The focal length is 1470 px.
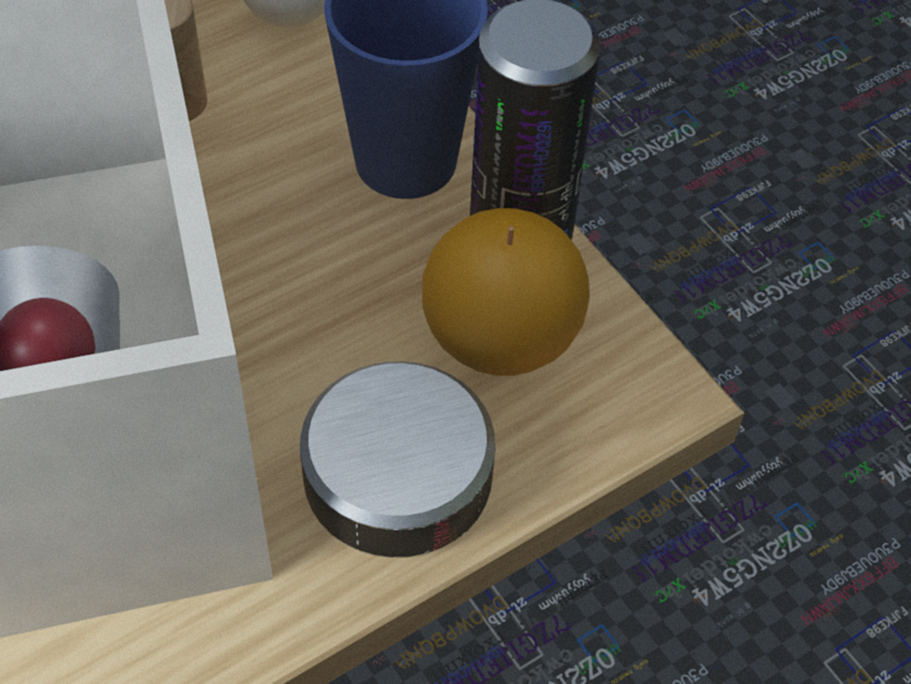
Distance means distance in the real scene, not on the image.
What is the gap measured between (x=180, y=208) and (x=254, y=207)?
0.734ft

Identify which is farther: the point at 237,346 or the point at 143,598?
the point at 237,346

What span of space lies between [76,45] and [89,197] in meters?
0.088

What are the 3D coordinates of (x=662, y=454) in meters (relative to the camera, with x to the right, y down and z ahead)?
(0.095, 0.052, 0.674)

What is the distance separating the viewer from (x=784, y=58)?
1.906 m

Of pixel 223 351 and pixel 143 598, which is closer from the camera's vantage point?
pixel 223 351

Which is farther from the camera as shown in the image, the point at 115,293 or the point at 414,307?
the point at 414,307

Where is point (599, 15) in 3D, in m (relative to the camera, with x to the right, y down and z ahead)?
(0.190, -0.432, 1.943)

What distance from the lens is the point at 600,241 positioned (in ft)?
5.642

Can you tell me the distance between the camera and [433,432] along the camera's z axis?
63.6 centimetres

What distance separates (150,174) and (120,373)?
0.293 meters

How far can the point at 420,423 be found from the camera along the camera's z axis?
0.639 metres

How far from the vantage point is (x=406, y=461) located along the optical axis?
627mm

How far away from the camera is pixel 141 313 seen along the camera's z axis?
708mm

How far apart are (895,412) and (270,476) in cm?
108.7

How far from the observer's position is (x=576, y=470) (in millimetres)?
668

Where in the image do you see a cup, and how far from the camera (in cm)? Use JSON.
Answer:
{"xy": [406, 96], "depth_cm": 68.5}

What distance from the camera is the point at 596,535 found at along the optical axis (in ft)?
4.909
